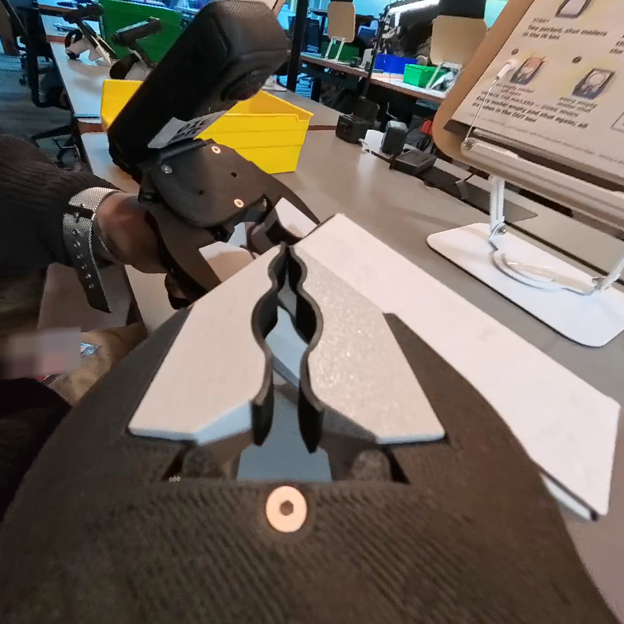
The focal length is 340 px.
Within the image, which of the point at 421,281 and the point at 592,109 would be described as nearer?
the point at 421,281

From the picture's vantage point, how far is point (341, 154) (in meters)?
0.725

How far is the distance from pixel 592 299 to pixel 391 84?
2.100 meters

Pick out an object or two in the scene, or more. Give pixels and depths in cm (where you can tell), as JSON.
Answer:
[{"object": "box", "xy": [451, 353]}, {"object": "yellow bin", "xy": [260, 132], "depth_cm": 49.7}]

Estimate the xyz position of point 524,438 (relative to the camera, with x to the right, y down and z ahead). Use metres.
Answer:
(0.073, 0.042, 0.128)

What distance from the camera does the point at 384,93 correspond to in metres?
2.162

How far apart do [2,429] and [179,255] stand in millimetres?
155

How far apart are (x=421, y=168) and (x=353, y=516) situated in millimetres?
769

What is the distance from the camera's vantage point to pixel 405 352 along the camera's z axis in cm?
8.5

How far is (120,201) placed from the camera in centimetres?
20.3

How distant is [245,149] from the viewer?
1.657 ft

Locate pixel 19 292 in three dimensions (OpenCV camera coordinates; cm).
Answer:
(-109.8, -8.0, 118.1)

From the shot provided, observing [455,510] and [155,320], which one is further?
[155,320]

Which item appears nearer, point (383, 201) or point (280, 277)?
point (280, 277)

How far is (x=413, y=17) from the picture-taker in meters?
1.819

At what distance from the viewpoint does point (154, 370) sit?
76 mm

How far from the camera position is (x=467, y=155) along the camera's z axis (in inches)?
14.77

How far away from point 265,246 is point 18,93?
14.288 feet
